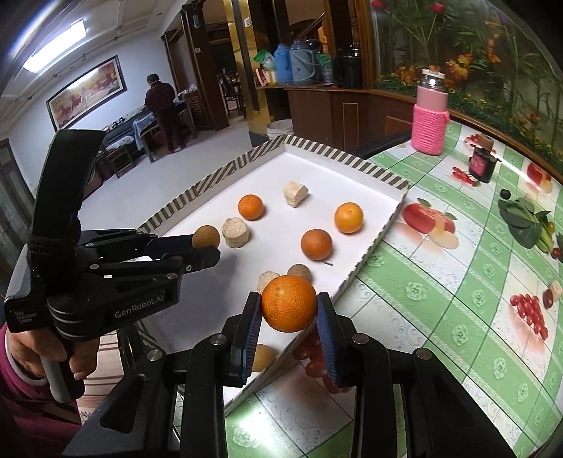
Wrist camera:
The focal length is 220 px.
From the camera's point of view, is the surface at x=277, y=163 or the surface at x=279, y=252 farther away?
The surface at x=277, y=163

How far away from the viewer does the surface at x=213, y=87 sit in inches?
Approximately 108.8 inches

Guess how far the surface at x=191, y=107 is from the lens. Use inches.
Approximately 121.6 inches

Which of the two, the surface at x=296, y=69 or the surface at x=197, y=320, is further from the camera?
The surface at x=296, y=69

Does the surface at x=346, y=137 lie beyond 70 inches of the camera? Write 1 for yes and 0 for no.
0

The surface at x=213, y=87 and the surface at x=197, y=320: distance in inches?
Approximately 151.7 inches

Now find how far the surface at x=296, y=69 is from the surface at x=279, y=252. Use inches.
Approximately 59.4 inches

